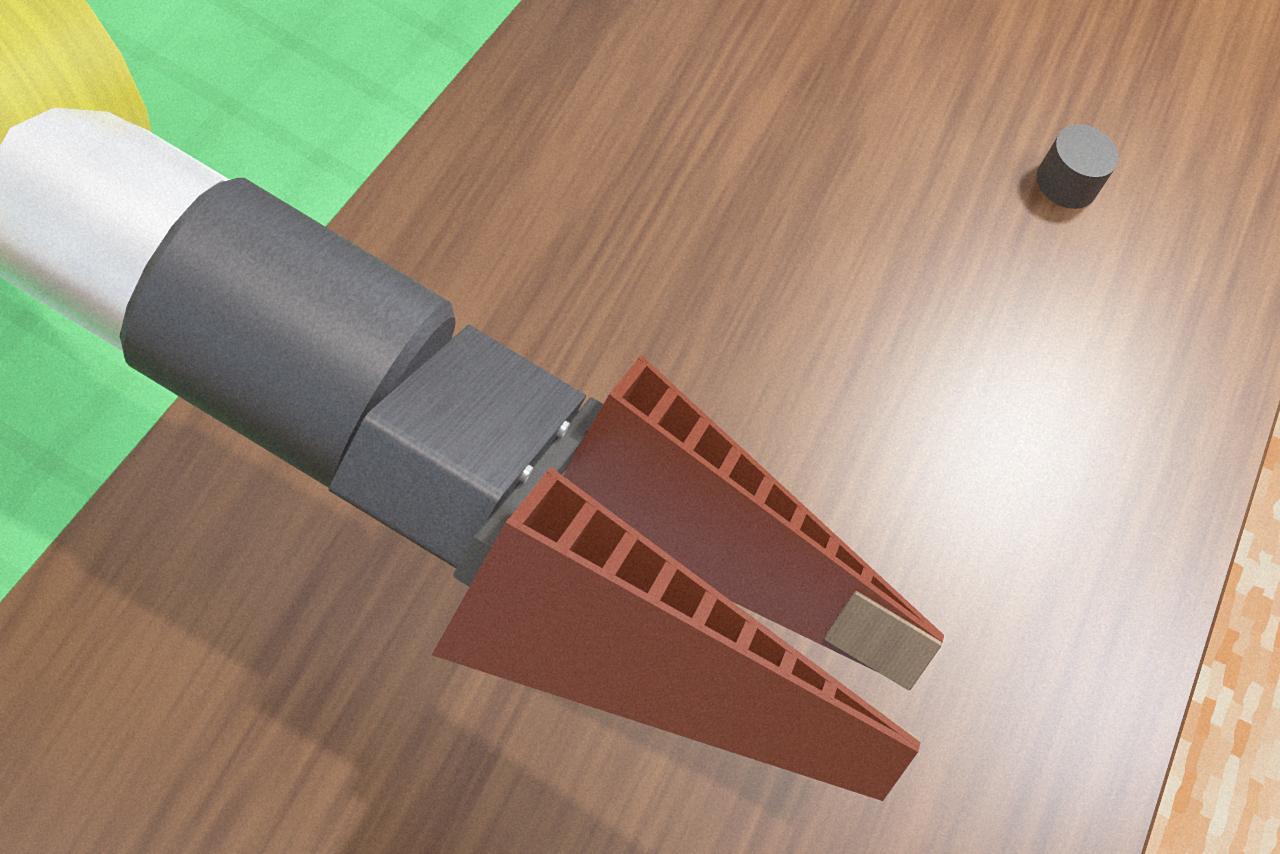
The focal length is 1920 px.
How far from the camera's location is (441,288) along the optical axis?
2.433 feet

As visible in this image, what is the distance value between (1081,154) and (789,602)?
1.163 feet

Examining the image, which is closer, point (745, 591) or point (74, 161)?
point (74, 161)

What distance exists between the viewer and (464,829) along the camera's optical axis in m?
0.64

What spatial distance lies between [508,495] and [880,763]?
0.372 ft

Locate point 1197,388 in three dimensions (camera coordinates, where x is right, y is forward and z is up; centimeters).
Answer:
(23.0, 79.0, 1.6)

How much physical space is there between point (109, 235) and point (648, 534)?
0.542 ft

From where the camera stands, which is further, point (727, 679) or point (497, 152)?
point (497, 152)

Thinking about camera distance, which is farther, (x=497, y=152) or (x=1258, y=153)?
(x=1258, y=153)

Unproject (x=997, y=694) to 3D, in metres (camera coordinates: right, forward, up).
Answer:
(0.131, 0.701, -0.098)

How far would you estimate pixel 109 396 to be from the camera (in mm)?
690

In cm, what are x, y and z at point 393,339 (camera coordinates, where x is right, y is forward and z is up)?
(-6.2, 48.2, 2.2)

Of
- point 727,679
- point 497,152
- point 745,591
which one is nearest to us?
point 727,679

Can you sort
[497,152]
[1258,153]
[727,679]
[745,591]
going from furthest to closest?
[1258,153], [497,152], [745,591], [727,679]

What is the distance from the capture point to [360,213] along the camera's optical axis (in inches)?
29.59

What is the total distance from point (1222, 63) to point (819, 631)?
474 mm

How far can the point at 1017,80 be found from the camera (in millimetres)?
856

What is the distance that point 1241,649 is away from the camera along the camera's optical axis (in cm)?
161.3

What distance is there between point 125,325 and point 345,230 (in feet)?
0.86

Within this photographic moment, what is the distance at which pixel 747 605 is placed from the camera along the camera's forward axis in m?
0.54

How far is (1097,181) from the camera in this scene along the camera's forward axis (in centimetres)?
80.9

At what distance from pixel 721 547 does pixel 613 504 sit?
32mm

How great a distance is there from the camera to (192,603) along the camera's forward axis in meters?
0.66
